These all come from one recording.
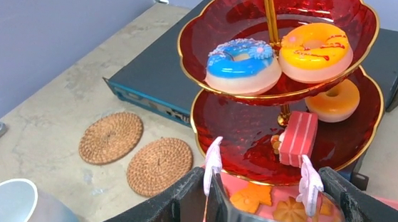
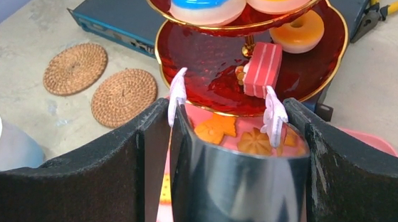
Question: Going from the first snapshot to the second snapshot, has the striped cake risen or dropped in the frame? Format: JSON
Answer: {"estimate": "risen"}

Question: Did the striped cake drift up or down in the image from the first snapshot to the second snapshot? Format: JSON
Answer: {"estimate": "up"}

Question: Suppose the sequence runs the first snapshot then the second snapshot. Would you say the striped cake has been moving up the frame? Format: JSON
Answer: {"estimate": "yes"}

